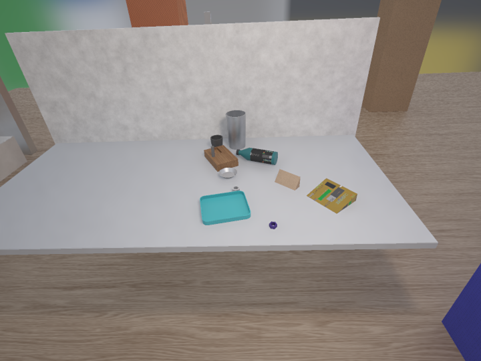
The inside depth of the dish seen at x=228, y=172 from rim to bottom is 0.014m.
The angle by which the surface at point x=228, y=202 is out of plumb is 90 deg.
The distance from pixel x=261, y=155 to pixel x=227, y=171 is 0.184m.
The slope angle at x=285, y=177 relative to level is 54 deg.
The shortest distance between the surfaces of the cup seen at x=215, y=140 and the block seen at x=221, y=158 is 0.019m.
